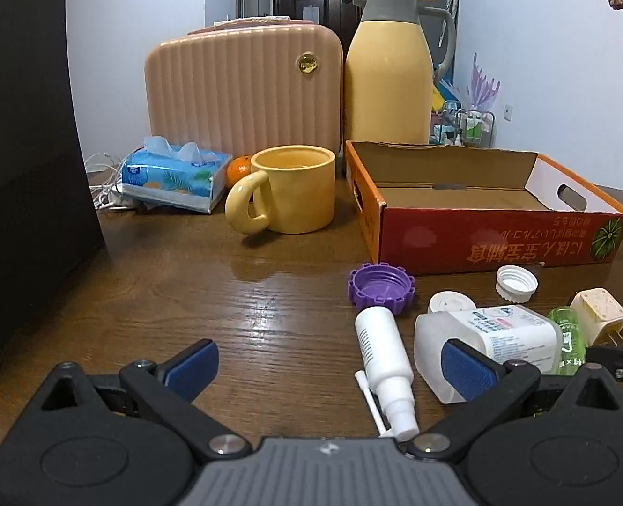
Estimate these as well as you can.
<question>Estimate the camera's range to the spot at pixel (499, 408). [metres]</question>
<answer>Roughly 0.068 metres.</answer>
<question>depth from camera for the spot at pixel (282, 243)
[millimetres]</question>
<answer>The camera is 378 millimetres from the spot at pixel (282, 243).</answer>
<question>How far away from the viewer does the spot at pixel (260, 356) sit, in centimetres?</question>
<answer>24.3 centimetres, roughly.</answer>
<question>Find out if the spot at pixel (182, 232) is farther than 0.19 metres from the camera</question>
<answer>yep</answer>
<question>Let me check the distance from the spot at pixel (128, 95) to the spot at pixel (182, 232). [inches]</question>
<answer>Looks like 112.0 inches.</answer>
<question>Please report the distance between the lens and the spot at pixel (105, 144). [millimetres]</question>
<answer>It's about 2733 millimetres away.</answer>
